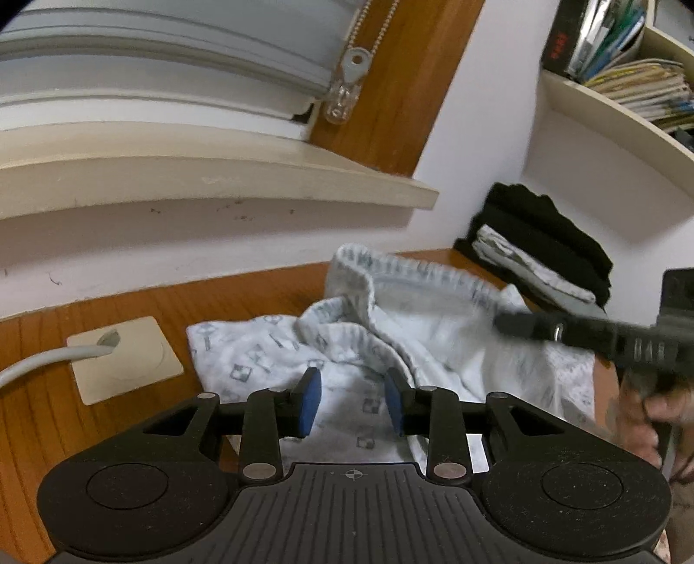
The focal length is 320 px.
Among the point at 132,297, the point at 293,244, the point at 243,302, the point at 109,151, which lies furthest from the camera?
the point at 293,244

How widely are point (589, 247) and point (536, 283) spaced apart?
0.450 ft

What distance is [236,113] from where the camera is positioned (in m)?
0.272

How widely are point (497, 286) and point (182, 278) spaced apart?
1.636 ft

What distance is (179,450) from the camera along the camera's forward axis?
61 mm

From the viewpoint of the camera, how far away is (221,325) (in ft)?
0.545

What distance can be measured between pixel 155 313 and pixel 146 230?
0.058 metres

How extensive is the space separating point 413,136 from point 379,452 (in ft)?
1.019

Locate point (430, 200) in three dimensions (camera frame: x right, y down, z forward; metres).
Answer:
(0.095, -0.121, 0.382)

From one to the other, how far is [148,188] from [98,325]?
98mm

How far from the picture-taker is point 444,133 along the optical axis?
40.0 centimetres

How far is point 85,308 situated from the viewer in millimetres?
166

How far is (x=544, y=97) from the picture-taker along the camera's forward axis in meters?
0.574

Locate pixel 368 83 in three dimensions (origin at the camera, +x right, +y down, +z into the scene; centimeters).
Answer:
(1.5, -22.4, 28.5)

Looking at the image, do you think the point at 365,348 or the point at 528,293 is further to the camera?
the point at 528,293

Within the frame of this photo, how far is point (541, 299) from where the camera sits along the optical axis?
0.545 m

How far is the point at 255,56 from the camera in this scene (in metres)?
0.220

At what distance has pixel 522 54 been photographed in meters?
0.410

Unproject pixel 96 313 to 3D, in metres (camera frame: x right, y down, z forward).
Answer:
(-0.176, 0.010, 0.169)

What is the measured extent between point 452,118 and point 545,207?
1.044 ft

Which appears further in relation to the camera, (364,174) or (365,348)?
(364,174)

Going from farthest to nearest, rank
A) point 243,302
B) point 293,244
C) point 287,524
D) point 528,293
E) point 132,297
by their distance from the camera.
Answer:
point 528,293, point 293,244, point 243,302, point 132,297, point 287,524
